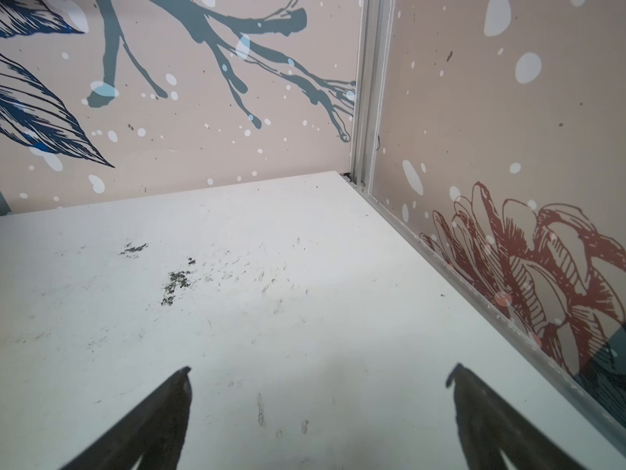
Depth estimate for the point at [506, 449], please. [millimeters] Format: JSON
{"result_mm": 66}
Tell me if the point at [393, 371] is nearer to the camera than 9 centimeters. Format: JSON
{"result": false}
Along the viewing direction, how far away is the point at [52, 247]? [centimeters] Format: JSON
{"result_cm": 33.6}
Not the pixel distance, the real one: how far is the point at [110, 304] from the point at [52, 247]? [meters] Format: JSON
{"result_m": 0.147}
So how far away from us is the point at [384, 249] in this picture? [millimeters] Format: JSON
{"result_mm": 336}
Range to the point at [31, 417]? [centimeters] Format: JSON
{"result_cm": 19.1}
